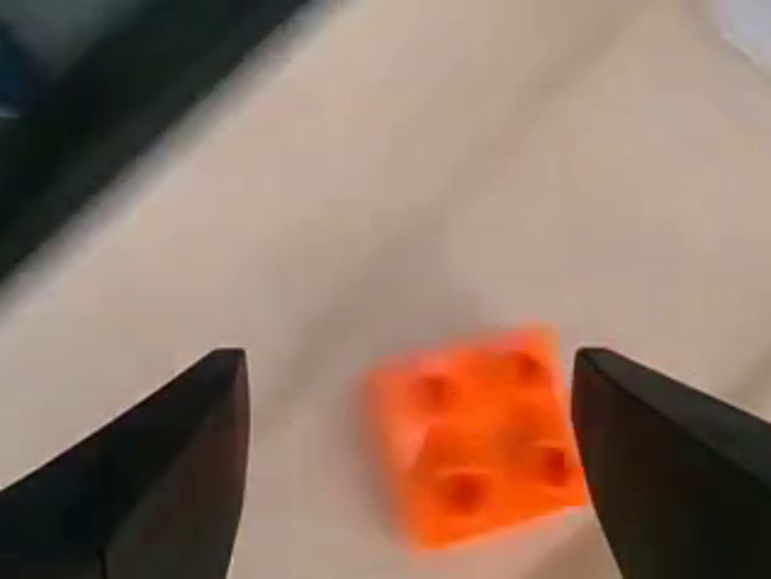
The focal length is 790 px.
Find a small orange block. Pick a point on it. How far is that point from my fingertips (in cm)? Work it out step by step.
Where the fingertips would meet: pixel (423, 379), depth ~ 10.9 cm
Small orange block: pixel (468, 414), depth ~ 13.8 cm
Ahead = object depth - fingertip depth = 13.8 - 10.9 = 2.9 cm
Right of the fingertips ~ 1.1 cm
Down from the fingertips ~ 1.1 cm
Distance = sqrt(ahead**2 + right**2 + down**2) = sqrt(2.9**2 + 1.1**2 + 1.1**2) = 3.3 cm
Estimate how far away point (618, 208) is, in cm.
17.3
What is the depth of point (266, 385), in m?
0.152
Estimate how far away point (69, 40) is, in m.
0.171
